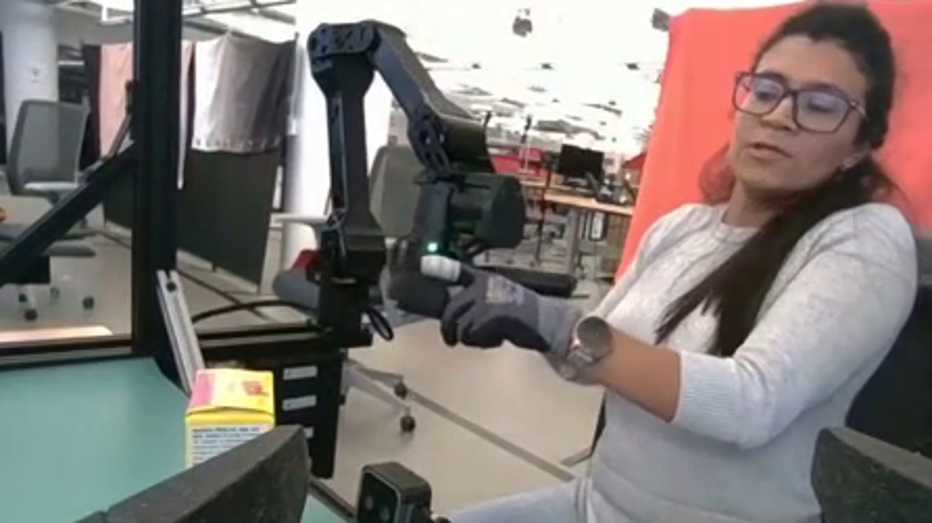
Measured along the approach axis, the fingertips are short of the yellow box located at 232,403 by 224 millimetres.
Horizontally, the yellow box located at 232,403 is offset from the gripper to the left.
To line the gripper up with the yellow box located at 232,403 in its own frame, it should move 154 millimetres to the left and 97 millimetres down.
